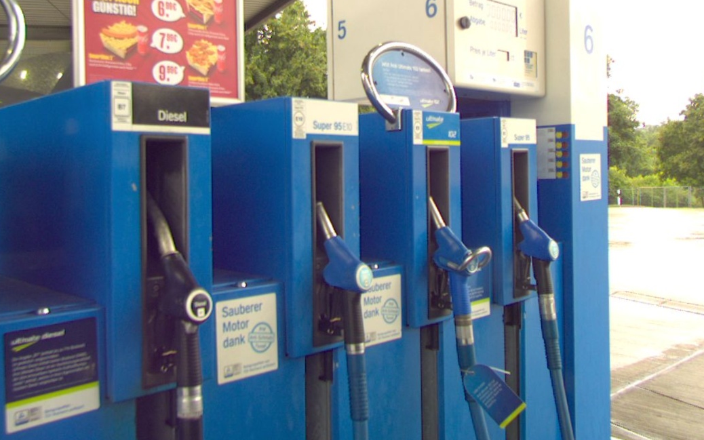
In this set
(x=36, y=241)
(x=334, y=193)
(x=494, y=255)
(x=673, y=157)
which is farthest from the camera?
(x=673, y=157)

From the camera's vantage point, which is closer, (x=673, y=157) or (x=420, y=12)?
(x=420, y=12)

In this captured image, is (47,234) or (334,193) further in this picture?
(47,234)

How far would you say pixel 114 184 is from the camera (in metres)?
1.84

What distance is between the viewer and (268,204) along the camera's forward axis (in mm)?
2040

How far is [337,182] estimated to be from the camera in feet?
6.03

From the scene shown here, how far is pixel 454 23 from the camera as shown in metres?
1.97

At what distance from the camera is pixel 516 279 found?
10.6 metres

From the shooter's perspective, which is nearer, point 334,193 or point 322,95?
point 322,95

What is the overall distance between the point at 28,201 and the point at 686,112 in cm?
6002

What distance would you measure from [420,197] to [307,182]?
44cm

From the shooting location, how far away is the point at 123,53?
1324mm

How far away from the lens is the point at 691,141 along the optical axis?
5631 cm

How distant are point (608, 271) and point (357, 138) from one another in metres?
10.6

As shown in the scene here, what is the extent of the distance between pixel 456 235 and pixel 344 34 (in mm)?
16142

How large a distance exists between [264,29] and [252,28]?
3cm

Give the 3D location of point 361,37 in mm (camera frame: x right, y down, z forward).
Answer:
(32, -582, 2213)

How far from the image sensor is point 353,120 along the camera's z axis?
1538 millimetres

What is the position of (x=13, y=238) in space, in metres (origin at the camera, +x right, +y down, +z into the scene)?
(-1.16, 0.06, 2.23)

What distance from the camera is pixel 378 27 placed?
6.78ft

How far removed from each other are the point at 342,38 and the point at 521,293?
7.65 meters

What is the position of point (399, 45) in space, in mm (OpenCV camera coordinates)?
(128, -463, 1842)

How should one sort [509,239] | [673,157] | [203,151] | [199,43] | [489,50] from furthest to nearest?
[673,157] → [509,239] → [489,50] → [199,43] → [203,151]
